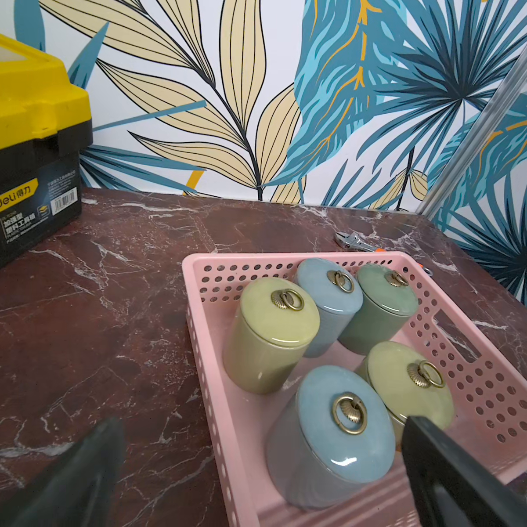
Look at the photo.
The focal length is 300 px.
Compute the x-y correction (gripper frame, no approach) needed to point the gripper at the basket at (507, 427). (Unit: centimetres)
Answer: right: 27 centimetres, down: 21 centimetres
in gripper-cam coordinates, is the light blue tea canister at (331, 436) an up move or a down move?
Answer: down
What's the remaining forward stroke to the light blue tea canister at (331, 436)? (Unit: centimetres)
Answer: 7 centimetres
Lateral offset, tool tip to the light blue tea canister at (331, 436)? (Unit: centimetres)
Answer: right: 5 centimetres
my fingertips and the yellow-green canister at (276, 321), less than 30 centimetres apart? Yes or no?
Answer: yes
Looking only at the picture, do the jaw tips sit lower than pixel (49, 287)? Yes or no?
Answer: yes
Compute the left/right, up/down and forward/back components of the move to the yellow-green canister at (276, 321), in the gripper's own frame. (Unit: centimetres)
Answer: right: 1 centimetre, down: 7 centimetres, forward: 15 centimetres
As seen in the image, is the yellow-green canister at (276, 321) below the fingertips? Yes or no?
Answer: no
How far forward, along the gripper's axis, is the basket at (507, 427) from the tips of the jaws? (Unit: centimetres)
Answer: 15 centimetres
